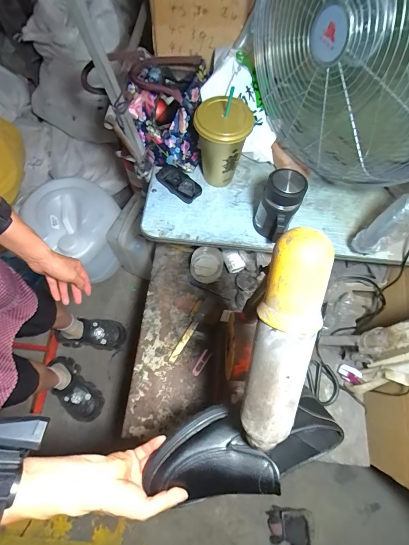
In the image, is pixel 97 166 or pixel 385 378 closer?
pixel 385 378

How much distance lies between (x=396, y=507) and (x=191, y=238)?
1092 millimetres

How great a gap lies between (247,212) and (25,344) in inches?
36.34

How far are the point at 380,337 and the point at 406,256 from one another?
0.19m

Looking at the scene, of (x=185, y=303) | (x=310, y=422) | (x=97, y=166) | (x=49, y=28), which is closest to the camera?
(x=310, y=422)

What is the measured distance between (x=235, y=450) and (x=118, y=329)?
2.561 feet

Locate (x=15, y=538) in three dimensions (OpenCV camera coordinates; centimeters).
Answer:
(-56.7, 79.7, 86.9)

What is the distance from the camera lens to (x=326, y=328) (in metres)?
0.73

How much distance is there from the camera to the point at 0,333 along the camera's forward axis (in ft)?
2.13

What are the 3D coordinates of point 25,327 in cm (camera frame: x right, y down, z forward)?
(-44.0, 13.6, 71.3)

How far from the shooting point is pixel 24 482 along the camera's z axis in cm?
31.0

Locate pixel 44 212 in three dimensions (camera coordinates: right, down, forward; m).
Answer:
(-0.536, -0.200, 0.974)

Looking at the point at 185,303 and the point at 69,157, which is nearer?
the point at 185,303

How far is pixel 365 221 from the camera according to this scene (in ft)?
2.17

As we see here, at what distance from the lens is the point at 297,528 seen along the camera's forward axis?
83.0 cm

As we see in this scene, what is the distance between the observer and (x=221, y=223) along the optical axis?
66.2cm

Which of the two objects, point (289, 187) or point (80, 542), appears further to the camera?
point (80, 542)

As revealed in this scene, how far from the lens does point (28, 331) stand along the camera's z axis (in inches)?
28.92

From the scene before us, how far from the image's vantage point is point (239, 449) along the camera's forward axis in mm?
380

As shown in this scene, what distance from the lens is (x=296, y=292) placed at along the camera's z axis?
26.4cm

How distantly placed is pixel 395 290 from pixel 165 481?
0.70 metres

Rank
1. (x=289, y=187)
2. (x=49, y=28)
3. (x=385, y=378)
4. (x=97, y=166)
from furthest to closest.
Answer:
(x=97, y=166) > (x=49, y=28) > (x=385, y=378) > (x=289, y=187)

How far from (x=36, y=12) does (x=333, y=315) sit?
1327mm
